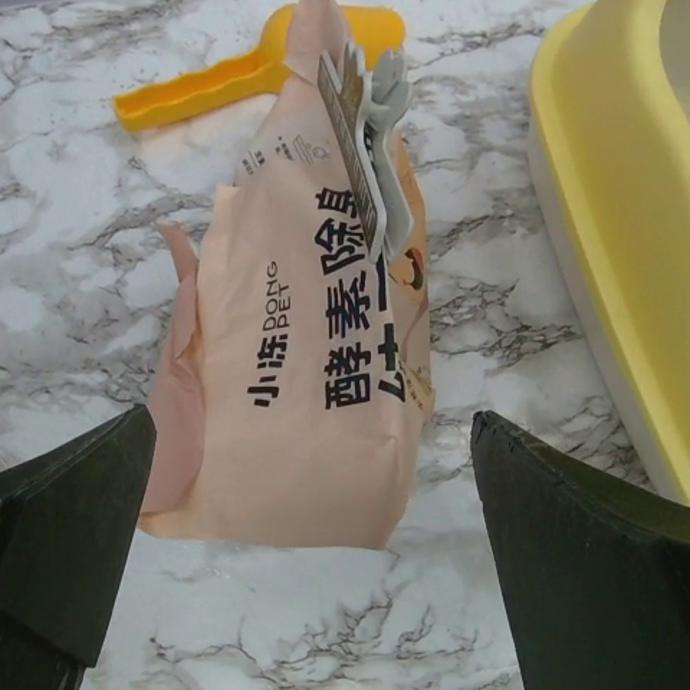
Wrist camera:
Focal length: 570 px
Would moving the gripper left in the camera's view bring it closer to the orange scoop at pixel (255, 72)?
Yes
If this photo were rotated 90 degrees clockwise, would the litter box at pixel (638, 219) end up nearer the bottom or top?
Bottom
